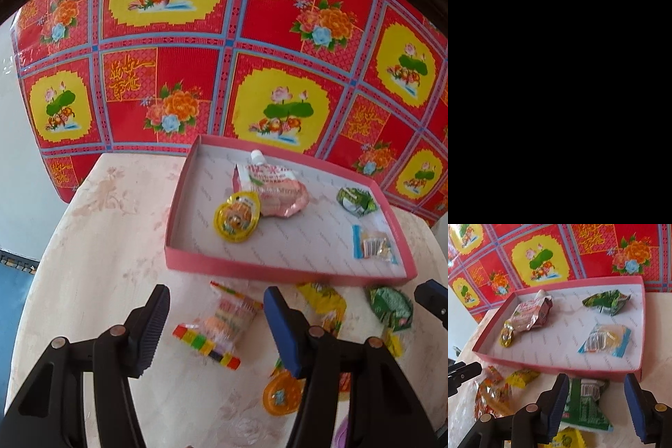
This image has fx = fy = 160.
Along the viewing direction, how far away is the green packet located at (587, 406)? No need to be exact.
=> 12 cm
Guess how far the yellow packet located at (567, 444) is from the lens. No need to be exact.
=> 12 cm
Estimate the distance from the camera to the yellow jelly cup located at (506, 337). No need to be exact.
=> 27 cm
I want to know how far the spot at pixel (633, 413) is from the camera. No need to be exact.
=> 8 cm
